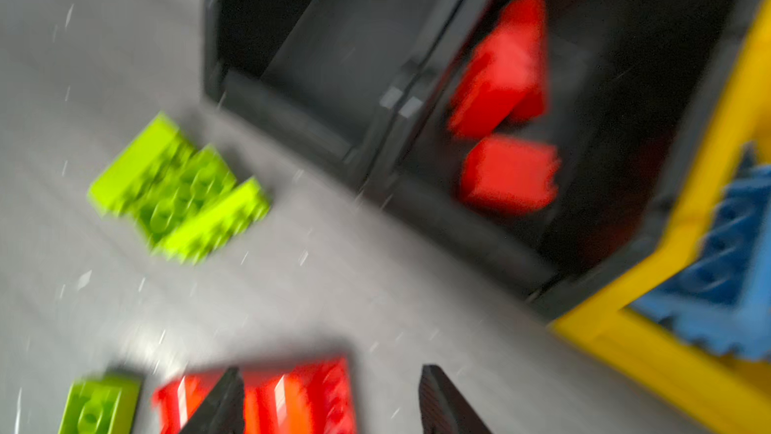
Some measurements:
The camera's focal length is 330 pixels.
Suppose the robot picks up the lime green lego seen at (103, 401), then the green brick seen at (224, 219). Which way does its hand move between the picks, left or right?
Answer: right
Which direction, right or left from the camera's perspective, does the lime green lego seen at (103, 401) travel if someone pushes it directly away from the green brick seen at (224, 219)?
Answer: left
